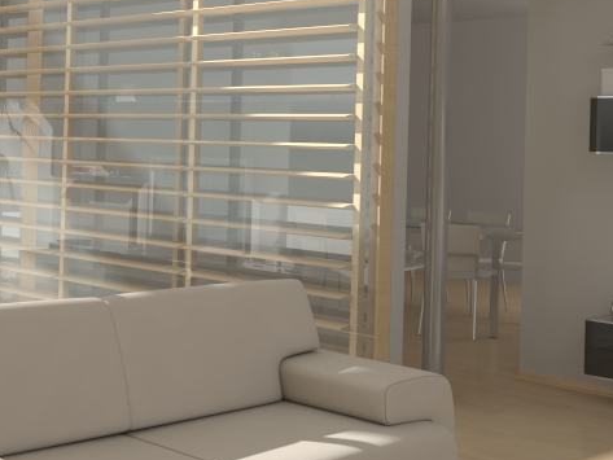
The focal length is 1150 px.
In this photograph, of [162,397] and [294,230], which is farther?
[294,230]

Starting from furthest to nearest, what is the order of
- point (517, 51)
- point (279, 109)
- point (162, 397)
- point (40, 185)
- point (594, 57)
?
point (517, 51) > point (594, 57) > point (279, 109) > point (40, 185) > point (162, 397)

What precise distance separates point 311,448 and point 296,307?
84cm

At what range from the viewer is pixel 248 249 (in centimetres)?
530

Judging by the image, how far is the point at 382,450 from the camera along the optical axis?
3.71 metres

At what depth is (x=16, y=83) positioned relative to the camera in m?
4.46

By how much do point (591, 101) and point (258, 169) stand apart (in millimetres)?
1954

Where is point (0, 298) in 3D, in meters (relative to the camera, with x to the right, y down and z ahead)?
(-1.15, 0.25, 4.50)

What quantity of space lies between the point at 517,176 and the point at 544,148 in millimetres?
4866

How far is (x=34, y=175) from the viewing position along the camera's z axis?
4.54 meters

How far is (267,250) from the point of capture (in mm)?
5383

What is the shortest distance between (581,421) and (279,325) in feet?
7.22

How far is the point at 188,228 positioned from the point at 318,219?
30.3 inches

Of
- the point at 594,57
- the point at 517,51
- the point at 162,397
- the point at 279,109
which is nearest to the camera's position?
the point at 162,397

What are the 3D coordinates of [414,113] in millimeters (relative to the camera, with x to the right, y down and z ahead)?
(1173, -1272, 12467)

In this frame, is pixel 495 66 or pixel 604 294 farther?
pixel 495 66

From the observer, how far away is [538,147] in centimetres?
670

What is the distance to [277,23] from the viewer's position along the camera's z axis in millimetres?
5323

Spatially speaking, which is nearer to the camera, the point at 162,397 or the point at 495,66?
the point at 162,397

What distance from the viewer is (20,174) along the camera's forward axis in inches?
177

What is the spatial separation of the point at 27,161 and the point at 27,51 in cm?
42

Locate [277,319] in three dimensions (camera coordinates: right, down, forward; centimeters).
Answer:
(-10, 33, 430)

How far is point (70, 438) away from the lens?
11.9 ft
